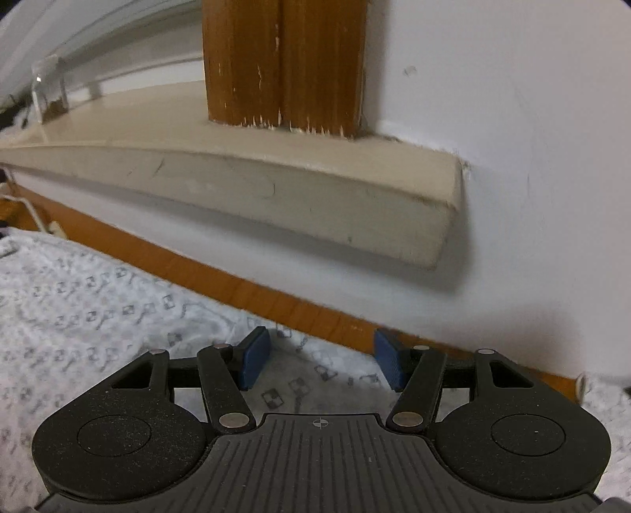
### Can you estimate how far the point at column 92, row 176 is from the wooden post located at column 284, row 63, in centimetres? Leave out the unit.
14.0

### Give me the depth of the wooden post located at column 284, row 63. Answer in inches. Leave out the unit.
3.6

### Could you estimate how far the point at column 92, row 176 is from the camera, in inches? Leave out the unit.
5.5

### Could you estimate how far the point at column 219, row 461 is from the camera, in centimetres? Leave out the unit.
4.4

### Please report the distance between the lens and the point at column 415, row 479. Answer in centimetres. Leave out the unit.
4.0

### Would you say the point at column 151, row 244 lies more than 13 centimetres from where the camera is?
Yes

